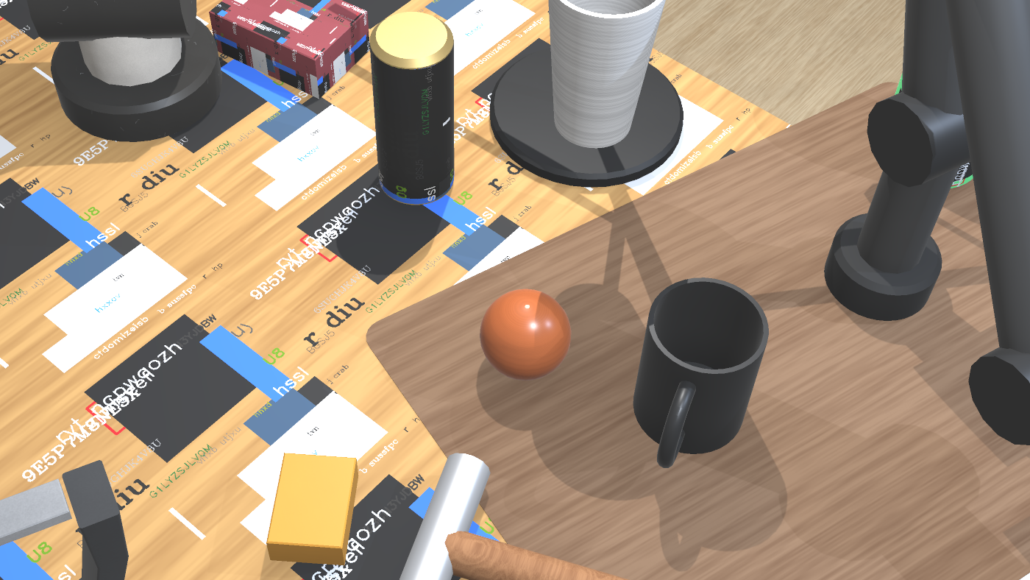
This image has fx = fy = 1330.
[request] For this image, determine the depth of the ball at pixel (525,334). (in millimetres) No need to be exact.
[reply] I'd estimate 795 millimetres.
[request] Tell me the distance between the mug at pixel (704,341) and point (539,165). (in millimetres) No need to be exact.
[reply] That's roughly 192 millimetres.
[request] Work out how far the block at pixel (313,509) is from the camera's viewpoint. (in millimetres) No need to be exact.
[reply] I'd estimate 750 millimetres.
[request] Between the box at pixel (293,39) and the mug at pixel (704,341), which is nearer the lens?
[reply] The mug is closer to the camera.
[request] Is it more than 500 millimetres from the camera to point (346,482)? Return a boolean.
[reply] true
